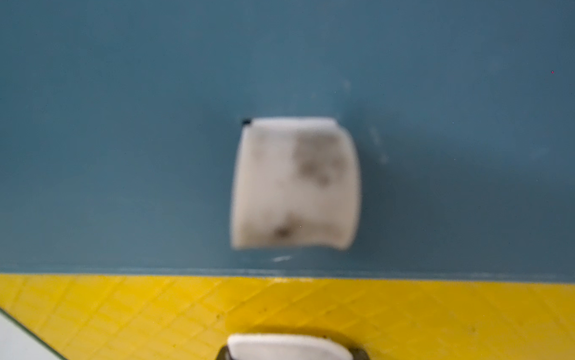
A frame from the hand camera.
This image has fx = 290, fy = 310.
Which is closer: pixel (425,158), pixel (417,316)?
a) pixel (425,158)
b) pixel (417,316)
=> a)
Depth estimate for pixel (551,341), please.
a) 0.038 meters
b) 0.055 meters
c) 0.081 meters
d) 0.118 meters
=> c)
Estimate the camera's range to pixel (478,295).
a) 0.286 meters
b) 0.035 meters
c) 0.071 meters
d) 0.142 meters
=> c)
